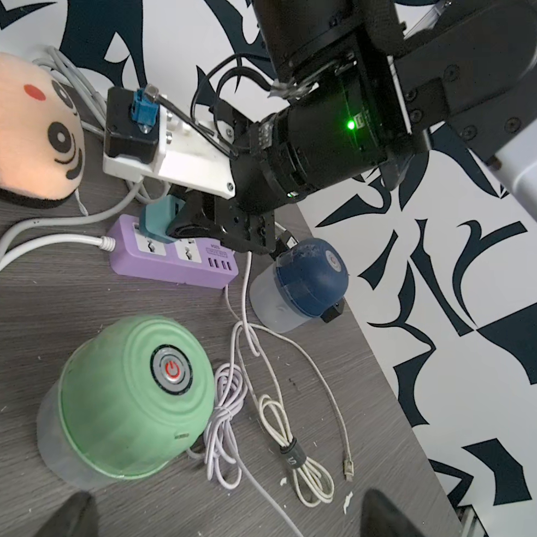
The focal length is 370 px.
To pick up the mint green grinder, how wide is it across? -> around 8.0 cm
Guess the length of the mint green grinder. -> around 12.4 cm
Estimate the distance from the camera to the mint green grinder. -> around 18.6 cm
